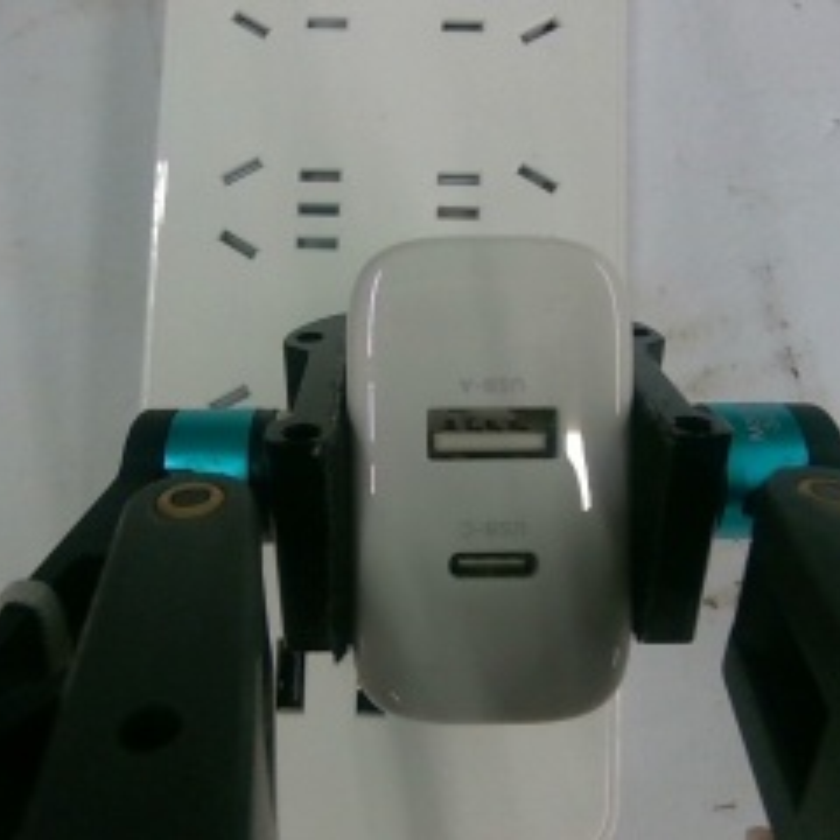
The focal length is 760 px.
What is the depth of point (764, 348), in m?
0.17
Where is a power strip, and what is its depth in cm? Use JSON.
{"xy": [376, 124], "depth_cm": 13.9}
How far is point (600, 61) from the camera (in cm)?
13.9
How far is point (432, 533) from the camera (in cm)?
9.2
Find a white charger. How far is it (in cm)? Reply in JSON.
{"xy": [491, 327], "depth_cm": 9.3}
